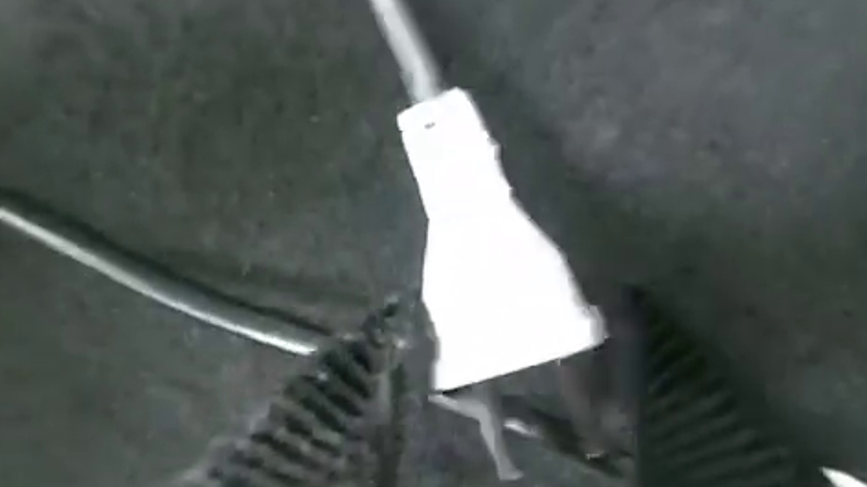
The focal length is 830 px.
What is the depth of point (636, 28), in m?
0.121
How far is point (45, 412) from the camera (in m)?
0.155
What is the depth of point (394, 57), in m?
0.124
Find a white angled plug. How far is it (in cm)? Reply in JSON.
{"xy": [504, 300], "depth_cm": 12.0}
